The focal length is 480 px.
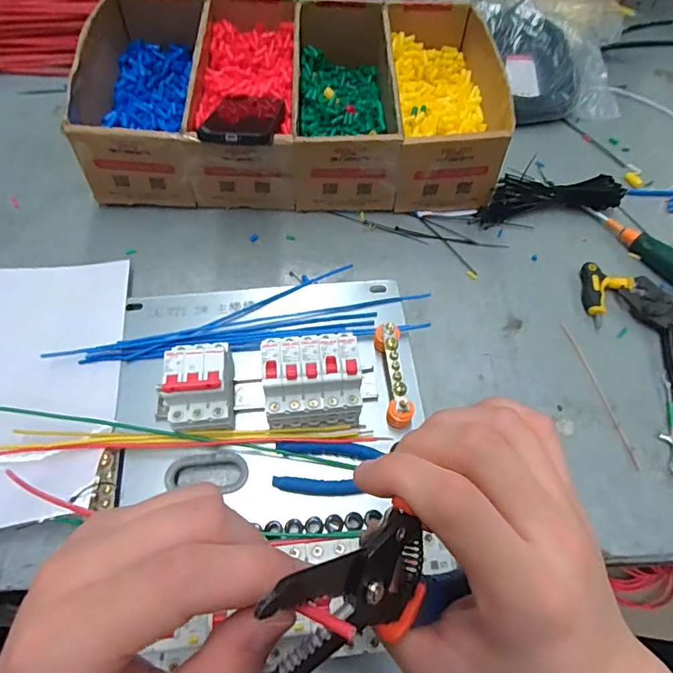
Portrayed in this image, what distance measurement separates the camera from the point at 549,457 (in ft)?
0.668

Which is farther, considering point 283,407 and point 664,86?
point 664,86

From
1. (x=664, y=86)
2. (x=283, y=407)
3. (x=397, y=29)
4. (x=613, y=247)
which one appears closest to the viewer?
(x=283, y=407)

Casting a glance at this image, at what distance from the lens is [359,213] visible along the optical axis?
0.644 metres

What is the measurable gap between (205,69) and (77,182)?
23.1cm

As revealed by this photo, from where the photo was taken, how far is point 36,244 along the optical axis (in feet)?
1.936

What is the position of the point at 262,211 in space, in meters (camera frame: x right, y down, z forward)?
(-0.099, -0.169, 0.646)

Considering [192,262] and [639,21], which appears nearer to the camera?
[192,262]

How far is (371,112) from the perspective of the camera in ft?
2.245

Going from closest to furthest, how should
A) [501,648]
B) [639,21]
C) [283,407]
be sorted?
1. [501,648]
2. [283,407]
3. [639,21]

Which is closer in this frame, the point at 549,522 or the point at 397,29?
the point at 549,522

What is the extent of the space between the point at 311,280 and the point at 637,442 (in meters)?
0.395

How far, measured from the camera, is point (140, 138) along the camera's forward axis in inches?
21.09

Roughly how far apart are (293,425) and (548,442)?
0.972 feet

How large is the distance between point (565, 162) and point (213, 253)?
54.1 cm

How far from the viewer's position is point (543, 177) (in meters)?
0.706

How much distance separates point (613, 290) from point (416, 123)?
32.9 centimetres

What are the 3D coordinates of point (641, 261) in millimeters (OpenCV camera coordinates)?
(402, -99, 640)

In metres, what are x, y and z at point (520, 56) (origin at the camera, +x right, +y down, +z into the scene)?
(0.294, -0.448, 0.768)

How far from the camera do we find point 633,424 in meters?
0.522

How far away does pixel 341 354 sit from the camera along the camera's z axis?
0.440 metres

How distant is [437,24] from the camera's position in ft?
2.360

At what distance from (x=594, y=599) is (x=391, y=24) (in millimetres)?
766
